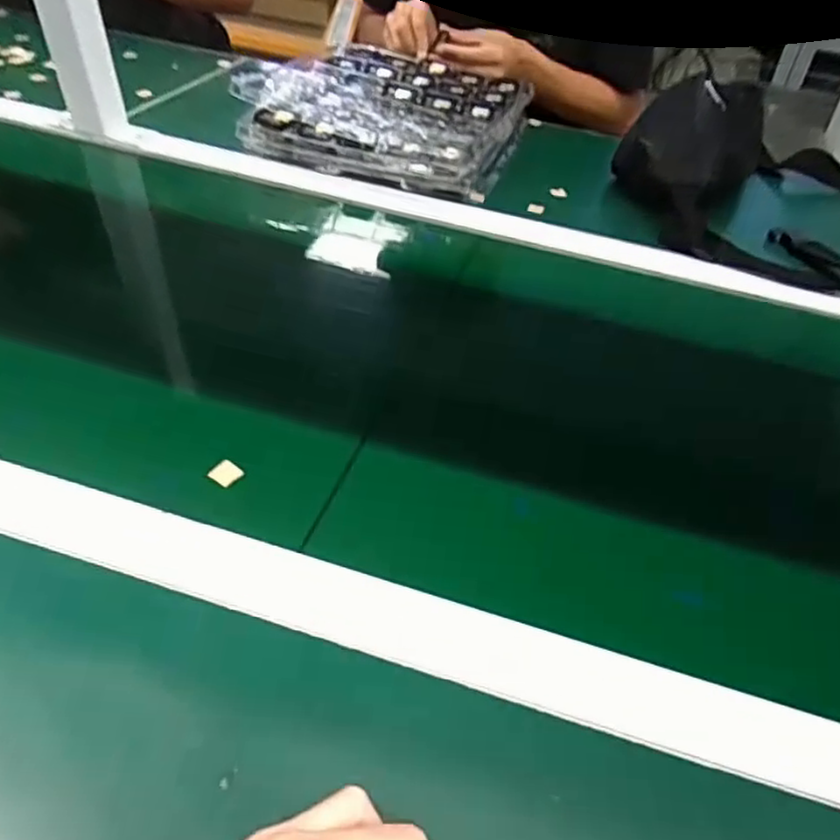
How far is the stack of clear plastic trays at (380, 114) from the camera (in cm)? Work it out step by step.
Endpoints: (231, 85), (517, 146)
Physical size ~ 35.0 cm
Apparent size = sqrt((517 - 231)**2 + (146 - 85)**2) = 292 px
Focal length ~ 660 px
Depth = focal length * physical size / apparent size = 660 * 35.0 / 292 = 79.1 cm
